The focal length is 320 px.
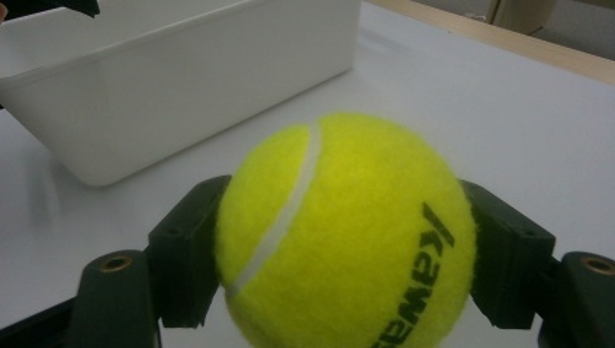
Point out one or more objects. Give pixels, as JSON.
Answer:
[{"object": "ball", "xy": [348, 232]}]

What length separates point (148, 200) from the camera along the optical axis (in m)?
0.22

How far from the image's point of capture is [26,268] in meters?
0.19

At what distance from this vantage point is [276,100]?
280 mm

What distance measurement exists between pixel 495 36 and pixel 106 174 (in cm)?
45.8

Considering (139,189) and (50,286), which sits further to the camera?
(139,189)

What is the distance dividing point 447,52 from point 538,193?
196 millimetres

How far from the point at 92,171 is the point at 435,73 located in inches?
12.12

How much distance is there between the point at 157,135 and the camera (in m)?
0.23

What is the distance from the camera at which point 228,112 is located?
0.835 feet

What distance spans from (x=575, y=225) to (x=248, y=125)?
0.784ft

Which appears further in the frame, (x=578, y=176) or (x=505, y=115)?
(x=505, y=115)

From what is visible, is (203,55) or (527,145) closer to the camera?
(203,55)

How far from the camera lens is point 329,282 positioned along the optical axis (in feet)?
0.17

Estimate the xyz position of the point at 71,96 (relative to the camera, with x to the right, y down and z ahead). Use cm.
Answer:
(-13.5, -4.4, 17.9)

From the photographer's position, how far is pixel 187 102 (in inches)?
8.92

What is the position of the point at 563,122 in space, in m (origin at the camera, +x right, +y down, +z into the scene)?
(0.206, -0.041, 0.251)

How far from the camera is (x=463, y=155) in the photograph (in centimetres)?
23.4
